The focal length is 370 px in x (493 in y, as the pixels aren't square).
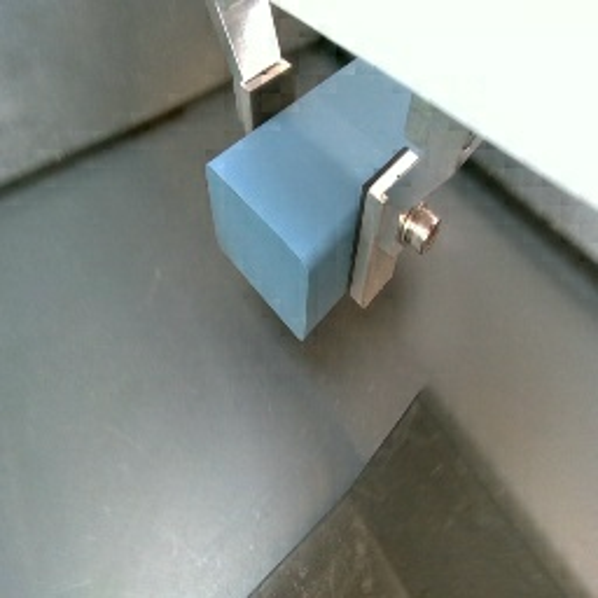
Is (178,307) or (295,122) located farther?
(178,307)

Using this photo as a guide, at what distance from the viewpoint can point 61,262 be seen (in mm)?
186

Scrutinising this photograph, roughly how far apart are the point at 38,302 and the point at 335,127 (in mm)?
152

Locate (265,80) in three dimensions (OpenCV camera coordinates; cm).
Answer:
(-1.0, -6.5, 14.3)

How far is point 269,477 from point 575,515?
0.113 m

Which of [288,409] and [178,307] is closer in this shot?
[288,409]

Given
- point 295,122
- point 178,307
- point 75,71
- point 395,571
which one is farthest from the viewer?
point 75,71

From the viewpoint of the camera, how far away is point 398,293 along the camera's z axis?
17.8 centimetres

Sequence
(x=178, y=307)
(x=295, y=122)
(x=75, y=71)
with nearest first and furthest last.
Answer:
(x=295, y=122)
(x=178, y=307)
(x=75, y=71)

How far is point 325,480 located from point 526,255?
0.139 meters

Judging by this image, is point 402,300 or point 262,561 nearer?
point 262,561

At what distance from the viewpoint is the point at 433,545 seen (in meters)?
0.111

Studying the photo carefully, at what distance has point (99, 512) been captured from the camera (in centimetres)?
13.3

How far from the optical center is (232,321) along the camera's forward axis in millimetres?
171

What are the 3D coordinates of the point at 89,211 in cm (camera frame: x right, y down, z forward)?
(-11.3, -3.8, 20.4)

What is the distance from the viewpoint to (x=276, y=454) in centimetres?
14.3

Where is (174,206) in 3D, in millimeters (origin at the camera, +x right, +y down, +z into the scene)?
(-66, -40, 205)

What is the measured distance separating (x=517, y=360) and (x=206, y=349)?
13.8cm

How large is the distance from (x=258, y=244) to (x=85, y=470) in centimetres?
9.3

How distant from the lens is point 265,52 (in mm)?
143

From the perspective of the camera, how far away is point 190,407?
151mm

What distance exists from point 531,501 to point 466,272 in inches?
3.28

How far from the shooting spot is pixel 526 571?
0.096 m
